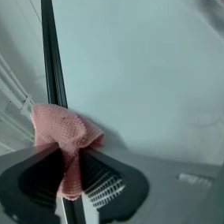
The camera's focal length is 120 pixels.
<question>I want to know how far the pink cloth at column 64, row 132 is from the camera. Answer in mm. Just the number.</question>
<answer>96</answer>
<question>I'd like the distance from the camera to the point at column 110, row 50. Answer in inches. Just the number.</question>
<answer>4.9</answer>
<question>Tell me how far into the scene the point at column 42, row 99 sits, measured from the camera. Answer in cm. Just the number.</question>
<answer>210.8</answer>
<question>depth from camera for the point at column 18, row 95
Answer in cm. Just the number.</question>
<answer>127.0</answer>
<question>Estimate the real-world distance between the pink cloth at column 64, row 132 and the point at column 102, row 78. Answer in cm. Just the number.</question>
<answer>6.6</answer>
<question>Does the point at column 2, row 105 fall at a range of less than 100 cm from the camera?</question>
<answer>No.</answer>
